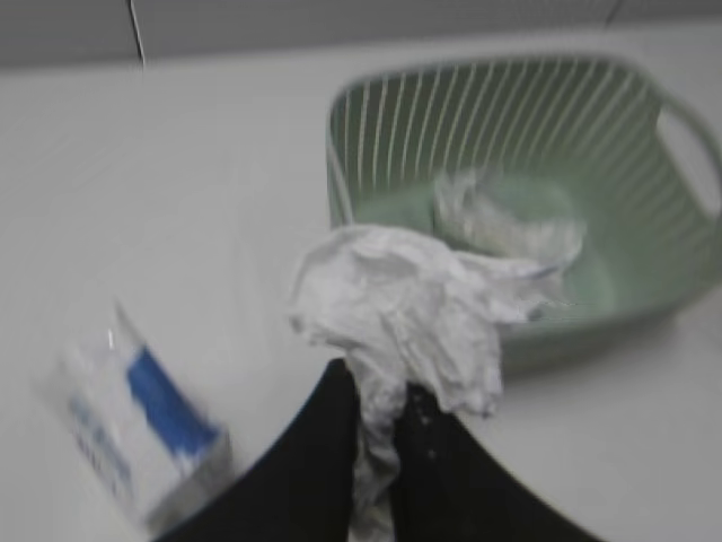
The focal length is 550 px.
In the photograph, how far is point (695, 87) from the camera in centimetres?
60.3

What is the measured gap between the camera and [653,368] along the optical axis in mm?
389

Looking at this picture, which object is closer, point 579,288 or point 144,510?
point 144,510

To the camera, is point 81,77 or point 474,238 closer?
point 474,238

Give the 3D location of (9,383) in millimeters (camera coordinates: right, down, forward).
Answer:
(-198, 72, 312)

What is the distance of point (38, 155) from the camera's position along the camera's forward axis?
0.409 m

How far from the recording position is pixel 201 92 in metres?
0.476

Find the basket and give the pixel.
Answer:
(355, 125)

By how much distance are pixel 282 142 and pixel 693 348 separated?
1.146ft

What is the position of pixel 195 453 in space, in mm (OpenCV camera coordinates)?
(-66, 78, 218)

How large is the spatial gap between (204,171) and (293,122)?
0.304ft

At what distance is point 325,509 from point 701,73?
2.320 feet

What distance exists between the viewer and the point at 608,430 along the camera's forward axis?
354 millimetres

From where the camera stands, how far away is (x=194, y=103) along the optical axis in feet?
1.535

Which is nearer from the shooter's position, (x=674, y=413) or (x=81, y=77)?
(x=674, y=413)

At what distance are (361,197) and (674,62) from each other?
43.6 cm

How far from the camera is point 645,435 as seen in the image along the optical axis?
357 millimetres

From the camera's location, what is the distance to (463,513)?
66mm
